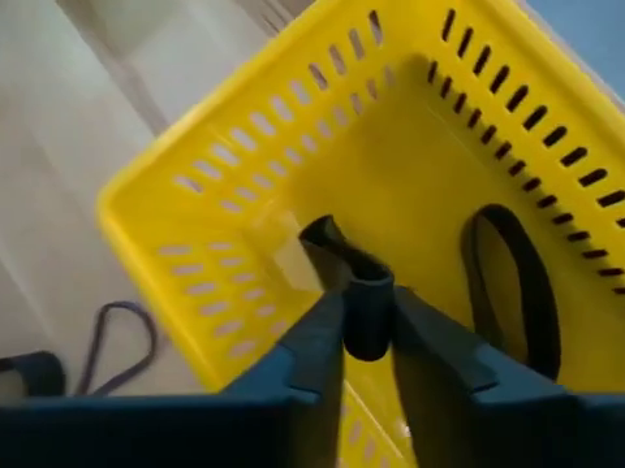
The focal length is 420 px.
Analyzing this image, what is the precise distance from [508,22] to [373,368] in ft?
0.371

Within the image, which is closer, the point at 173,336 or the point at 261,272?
the point at 173,336

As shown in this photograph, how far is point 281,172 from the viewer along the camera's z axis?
0.151m

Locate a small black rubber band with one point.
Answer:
(349, 274)

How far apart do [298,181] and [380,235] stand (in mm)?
36

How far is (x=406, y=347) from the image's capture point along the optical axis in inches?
3.28

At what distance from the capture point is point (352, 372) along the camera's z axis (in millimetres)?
150

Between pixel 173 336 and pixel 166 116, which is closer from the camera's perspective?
pixel 173 336

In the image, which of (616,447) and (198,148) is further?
(198,148)

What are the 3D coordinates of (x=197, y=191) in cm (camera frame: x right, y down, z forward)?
(-3.5, -1.3, 13.0)

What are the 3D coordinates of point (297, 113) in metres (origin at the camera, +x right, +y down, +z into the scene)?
(-0.004, -0.037, 0.130)

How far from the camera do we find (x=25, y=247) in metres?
0.188

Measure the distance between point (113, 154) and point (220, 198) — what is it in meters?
0.071

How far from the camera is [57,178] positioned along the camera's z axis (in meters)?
0.187

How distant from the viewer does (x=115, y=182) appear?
0.114m

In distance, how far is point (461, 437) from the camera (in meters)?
0.060

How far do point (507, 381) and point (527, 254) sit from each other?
77mm

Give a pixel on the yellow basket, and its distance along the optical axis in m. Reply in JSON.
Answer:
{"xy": [233, 195], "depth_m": 0.144}

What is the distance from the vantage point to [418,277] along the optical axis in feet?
0.484
